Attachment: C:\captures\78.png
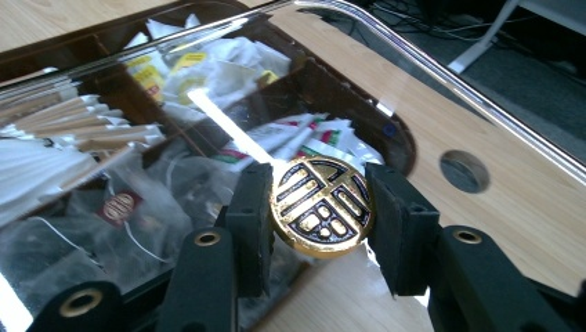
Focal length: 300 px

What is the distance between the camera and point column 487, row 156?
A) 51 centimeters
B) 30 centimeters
B) 30 centimeters
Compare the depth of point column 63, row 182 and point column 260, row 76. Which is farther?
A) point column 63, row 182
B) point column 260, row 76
B) point column 260, row 76
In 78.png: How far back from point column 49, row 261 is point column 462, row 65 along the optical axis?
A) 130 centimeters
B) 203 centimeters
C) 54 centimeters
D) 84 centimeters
A) 130 centimeters
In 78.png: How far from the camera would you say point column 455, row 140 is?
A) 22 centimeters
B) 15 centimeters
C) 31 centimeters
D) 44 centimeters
C) 31 centimeters
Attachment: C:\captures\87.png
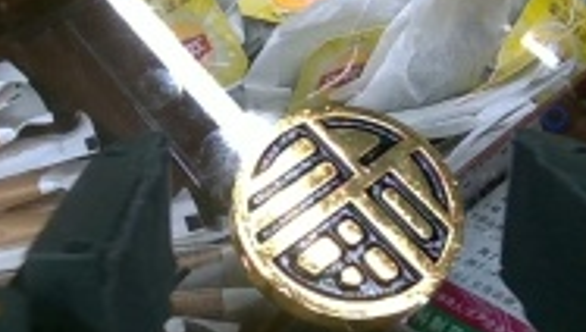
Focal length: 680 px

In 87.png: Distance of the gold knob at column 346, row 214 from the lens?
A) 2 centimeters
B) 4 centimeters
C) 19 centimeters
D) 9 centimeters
D) 9 centimeters
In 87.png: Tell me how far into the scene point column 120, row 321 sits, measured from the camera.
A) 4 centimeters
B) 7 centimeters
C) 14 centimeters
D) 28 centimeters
B) 7 centimeters
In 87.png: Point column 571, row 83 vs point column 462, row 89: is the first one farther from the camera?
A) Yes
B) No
B) No
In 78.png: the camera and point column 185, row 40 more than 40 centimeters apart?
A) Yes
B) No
B) No
